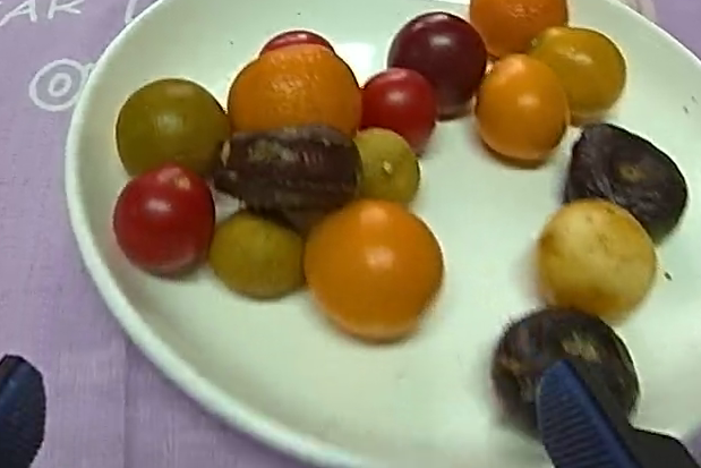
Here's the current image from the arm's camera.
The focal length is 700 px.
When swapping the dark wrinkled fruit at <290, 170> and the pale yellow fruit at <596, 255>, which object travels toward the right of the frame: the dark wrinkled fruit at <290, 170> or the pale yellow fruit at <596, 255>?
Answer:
The dark wrinkled fruit
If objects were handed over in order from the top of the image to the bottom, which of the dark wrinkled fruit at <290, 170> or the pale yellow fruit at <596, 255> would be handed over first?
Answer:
The dark wrinkled fruit
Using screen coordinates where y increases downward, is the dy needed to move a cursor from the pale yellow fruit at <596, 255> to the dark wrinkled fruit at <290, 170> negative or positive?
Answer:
Negative
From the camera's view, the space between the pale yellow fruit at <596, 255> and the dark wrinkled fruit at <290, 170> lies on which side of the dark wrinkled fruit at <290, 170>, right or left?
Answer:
Right
